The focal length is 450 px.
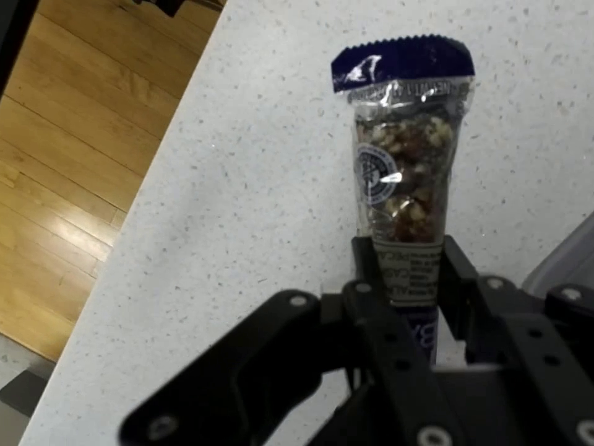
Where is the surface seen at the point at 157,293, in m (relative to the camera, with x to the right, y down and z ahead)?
(-0.088, 0.045, 0.293)

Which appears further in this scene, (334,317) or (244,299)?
(244,299)

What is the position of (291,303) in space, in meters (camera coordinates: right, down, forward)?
(-0.001, 0.021, 0.121)

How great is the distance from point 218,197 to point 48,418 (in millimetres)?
221

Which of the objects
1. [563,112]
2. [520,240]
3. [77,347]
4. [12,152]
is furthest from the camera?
[12,152]

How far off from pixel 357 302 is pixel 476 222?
0.15m

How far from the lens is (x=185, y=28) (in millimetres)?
1079

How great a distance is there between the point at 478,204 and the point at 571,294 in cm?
12.8

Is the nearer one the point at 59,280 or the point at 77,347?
the point at 77,347

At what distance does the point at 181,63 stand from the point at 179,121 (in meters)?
0.94

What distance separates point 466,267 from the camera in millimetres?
140

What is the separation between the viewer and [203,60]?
242mm

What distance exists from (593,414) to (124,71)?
1.24m

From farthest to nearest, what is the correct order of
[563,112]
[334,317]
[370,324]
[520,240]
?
[520,240] → [563,112] → [334,317] → [370,324]

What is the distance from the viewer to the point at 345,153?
245 millimetres

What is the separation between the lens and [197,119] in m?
0.25

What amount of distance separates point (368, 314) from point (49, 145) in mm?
1344

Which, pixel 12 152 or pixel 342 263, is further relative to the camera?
pixel 12 152

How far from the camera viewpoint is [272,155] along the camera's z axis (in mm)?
252

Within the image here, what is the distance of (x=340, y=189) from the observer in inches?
9.88

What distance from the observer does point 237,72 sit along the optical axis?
241mm

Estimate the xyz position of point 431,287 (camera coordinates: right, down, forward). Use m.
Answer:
(0.046, 0.022, 0.154)

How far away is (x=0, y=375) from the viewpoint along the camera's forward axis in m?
1.53
